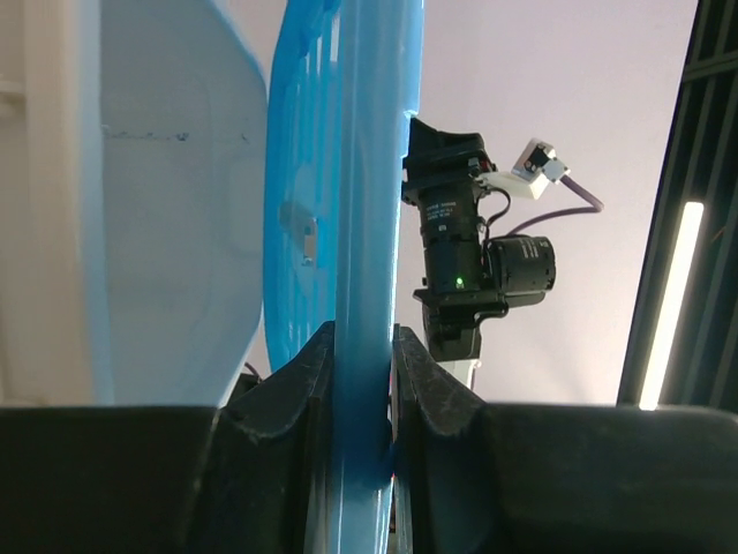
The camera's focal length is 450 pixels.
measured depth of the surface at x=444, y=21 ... 82.7 cm.
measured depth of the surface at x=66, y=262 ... 11.1 cm.
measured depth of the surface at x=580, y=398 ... 105.4 cm.
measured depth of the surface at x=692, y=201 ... 226.3 cm.
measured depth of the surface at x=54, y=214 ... 10.9 cm.
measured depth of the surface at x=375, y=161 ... 10.2 cm.
